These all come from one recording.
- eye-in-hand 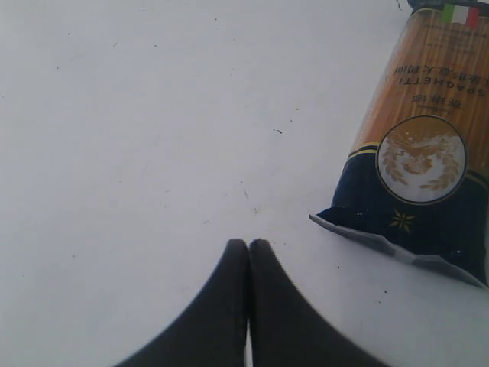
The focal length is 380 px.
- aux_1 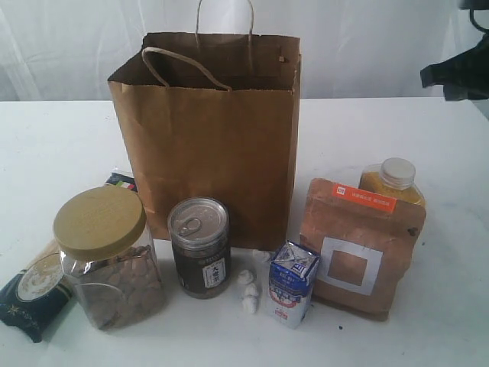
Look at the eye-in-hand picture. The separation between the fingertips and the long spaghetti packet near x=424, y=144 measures 0.18 m.
